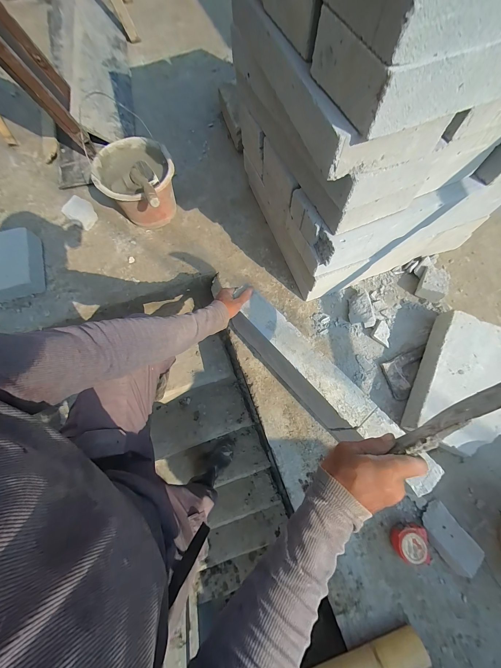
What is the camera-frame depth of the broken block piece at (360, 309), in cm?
80.1
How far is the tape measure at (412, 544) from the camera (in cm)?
59.2
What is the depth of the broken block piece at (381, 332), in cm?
78.4
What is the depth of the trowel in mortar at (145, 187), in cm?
78.3
